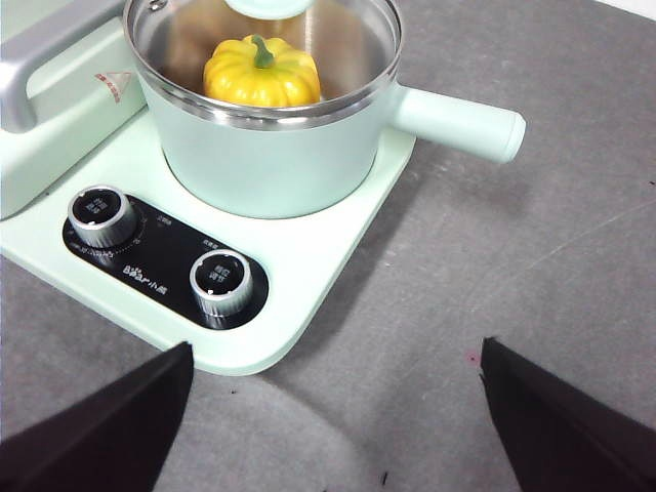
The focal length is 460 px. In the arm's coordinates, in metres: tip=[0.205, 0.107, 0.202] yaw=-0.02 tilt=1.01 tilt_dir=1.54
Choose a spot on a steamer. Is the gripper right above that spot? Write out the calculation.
Steamer: at (268, 144)
Where the gripper would land: (324, 485)
Gap right in the picture ≈ -0.036 m
Gap up in the picture ≈ 0.138 m
Picture right, in the arm's axes = (cos(yaw), sin(yaw)) = (cos(-0.02), sin(-0.02)) = (1.000, -0.020)
Picture up, in the arm's axes = (-sin(yaw), cos(yaw)) = (0.020, 1.000)
Move = gap right * picture right + gap up * picture up = -0.036 * (1.000, -0.020) + 0.138 * (0.020, 1.000) = (-0.033, 0.139) m
Goal = tip + move = (0.205, 0.107) + (-0.033, 0.139) = (0.172, 0.246) m
Distance to move = sqrt((-0.033)^2 + 0.139^2) = 0.143 m
Lined up (within 0.02 m)? 0.143 >= 0.02, so no
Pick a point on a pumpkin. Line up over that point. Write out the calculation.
Pumpkin: at (261, 70)
Where the gripper would land: (324, 485)
Gap right in the picture ≈ -0.048 m
Gap up in the picture ≈ 0.221 m
Picture right, in the arm's axes = (cos(yaw), sin(yaw)) = (cos(-0.02), sin(-0.02)) = (1.000, -0.020)
Picture up, in the arm's axes = (-sin(yaw), cos(yaw)) = (0.020, 1.000)
Move = gap right * picture right + gap up * picture up = -0.048 * (1.000, -0.020) + 0.221 * (0.020, 1.000) = (-0.044, 0.222) m
Goal = tip + move = (0.205, 0.107) + (-0.044, 0.222) = (0.161, 0.329) m
Distance to move = sqrt((-0.044)^2 + 0.222^2) = 0.226 m
Lined up to begin with (within 0.02 m)? 0.226 >= 0.02, so no
